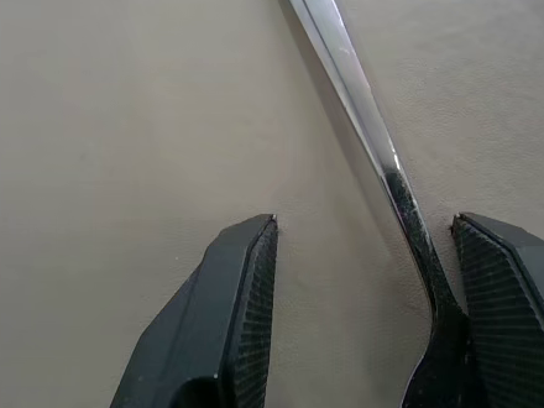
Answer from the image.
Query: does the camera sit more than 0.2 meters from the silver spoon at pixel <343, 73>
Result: No.
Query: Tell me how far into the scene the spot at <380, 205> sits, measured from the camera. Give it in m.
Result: It's about 0.107 meters away.
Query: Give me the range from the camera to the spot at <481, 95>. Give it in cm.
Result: I'd say 10.8 centimeters.
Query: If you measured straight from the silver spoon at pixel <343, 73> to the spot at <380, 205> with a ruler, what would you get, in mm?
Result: It comes to 33 millimeters.
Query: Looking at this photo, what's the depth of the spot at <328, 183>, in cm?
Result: Looks like 10.8 centimeters.
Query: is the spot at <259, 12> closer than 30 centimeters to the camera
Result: Yes.
